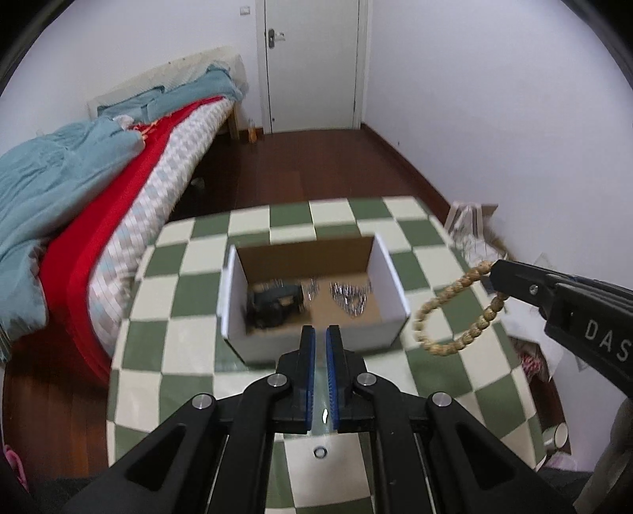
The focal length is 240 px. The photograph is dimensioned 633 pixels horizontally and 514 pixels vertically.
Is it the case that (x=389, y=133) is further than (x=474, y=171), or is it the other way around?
(x=389, y=133)

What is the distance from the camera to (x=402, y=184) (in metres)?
1.377

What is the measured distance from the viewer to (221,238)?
15.24 inches

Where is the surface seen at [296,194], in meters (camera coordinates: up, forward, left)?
(0.398, 1.262, 0.118)

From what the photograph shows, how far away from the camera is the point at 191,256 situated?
0.360m

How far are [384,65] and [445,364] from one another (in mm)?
1993

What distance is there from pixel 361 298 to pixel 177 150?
0.801 metres

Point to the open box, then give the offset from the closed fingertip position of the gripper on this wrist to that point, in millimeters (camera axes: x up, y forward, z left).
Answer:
[390,336], offset (-39, 116, -77)

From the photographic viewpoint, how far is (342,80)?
1.667m

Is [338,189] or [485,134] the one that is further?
[338,189]

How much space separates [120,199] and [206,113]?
2.942 ft

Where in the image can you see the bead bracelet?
[455,312]

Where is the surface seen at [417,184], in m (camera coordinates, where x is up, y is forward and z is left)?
(0.528, 1.376, -0.624)

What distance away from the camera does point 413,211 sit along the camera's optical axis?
1.462 ft

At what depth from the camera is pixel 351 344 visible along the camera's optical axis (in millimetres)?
243

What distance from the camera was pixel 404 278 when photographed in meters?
0.335

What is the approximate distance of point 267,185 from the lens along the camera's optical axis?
4.364 ft

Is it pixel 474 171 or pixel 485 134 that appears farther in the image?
pixel 474 171

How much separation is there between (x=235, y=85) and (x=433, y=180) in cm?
156.5
